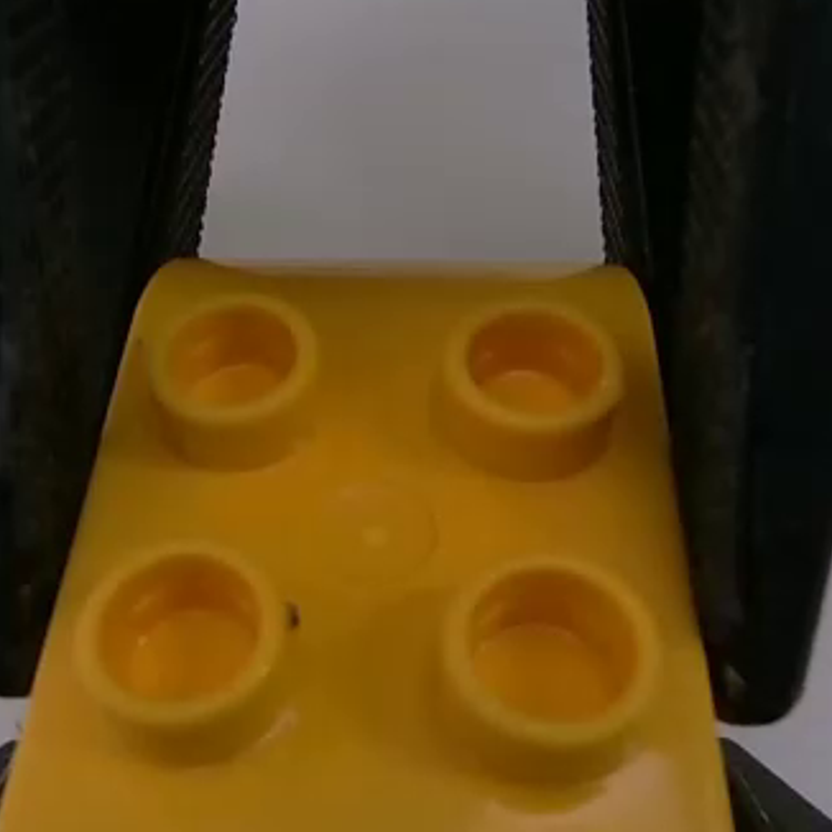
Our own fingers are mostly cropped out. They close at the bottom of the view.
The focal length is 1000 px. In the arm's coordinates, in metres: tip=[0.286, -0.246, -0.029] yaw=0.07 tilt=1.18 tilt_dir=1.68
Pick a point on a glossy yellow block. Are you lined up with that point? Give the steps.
Glossy yellow block: at (361, 800)
Going straight down, the gripper lands at: (348, 802)
Gap right in the picture ≈ 0.005 m
Gap up in the picture ≈ -0.016 m
Picture right, in the arm's axes = (cos(yaw), sin(yaw)) = (cos(0.07), sin(0.07)) = (0.998, 0.070)
Picture up, in the arm's axes = (-sin(yaw), cos(yaw)) = (-0.070, 0.998)
Move = gap right × picture right + gap up × picture up = 0.005 × (0.998, 0.070) + (-0.016) × (-0.070, 0.998) = (0.006, -0.016) m
Target = tip + move = (0.286, -0.246) + (0.006, -0.016) = (0.292, -0.262) m
Length of the move = √(0.006² + (-0.016)²) = 0.017 m
Lined up (within 0.02 m)? 0.017 < 0.02, so yes
